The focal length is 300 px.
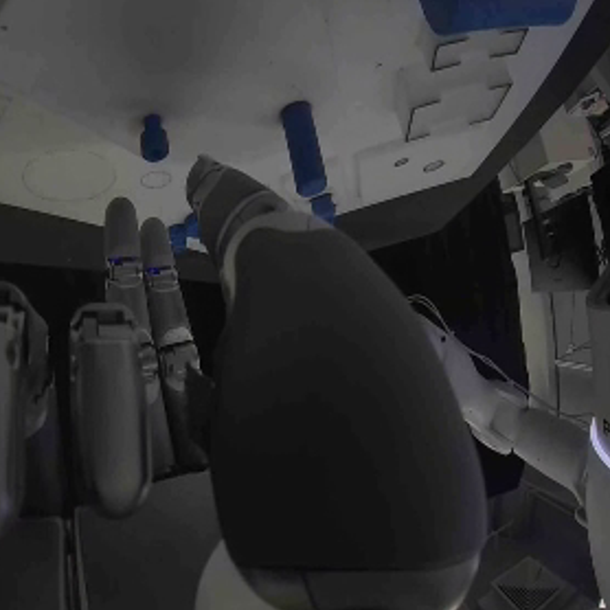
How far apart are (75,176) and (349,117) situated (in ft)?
0.600

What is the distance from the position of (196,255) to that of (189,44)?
37.9cm

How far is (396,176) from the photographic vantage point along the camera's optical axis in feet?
0.971

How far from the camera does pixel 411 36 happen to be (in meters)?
0.126

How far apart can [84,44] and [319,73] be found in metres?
0.098

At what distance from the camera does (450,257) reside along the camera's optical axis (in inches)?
56.41

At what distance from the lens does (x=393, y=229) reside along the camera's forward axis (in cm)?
59.9

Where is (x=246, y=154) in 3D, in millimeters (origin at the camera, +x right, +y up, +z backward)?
(-33, 74, -170)

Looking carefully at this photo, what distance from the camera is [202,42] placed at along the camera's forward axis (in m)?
0.085

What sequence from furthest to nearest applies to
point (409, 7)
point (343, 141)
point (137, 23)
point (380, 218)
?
point (380, 218) → point (343, 141) → point (409, 7) → point (137, 23)

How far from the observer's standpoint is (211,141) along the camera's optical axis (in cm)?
14.6

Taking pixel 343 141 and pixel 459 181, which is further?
pixel 459 181

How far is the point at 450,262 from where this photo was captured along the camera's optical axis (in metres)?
1.433

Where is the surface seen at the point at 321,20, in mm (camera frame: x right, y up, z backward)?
(11, 85, -93)

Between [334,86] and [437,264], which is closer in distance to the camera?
[334,86]

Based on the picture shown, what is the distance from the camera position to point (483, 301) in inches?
53.43

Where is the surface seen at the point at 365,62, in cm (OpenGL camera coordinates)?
(3.7, 10.1, -13.8)

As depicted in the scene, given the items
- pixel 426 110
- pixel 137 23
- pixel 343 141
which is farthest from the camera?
pixel 343 141

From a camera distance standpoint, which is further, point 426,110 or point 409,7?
point 426,110

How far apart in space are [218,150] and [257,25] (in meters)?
0.079

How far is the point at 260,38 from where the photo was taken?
92 mm

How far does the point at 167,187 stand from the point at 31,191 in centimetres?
10.0

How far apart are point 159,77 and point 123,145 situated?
0.043 meters
